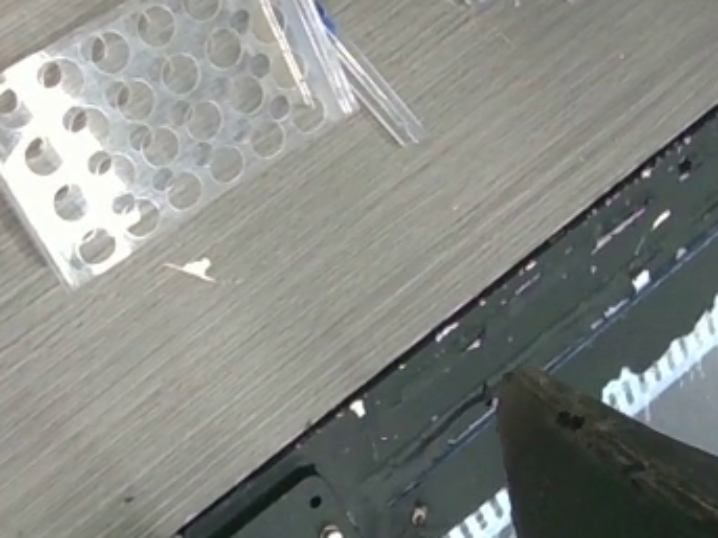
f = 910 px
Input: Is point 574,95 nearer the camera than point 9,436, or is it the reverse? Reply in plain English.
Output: Looks like point 9,436.
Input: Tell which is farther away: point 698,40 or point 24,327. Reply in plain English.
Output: Point 698,40, I'd say.
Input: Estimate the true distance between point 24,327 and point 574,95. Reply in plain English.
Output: Approximately 28.1 cm.
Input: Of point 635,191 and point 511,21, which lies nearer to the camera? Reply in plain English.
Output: It's point 511,21.
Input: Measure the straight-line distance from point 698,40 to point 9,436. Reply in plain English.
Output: Roughly 38.8 cm.
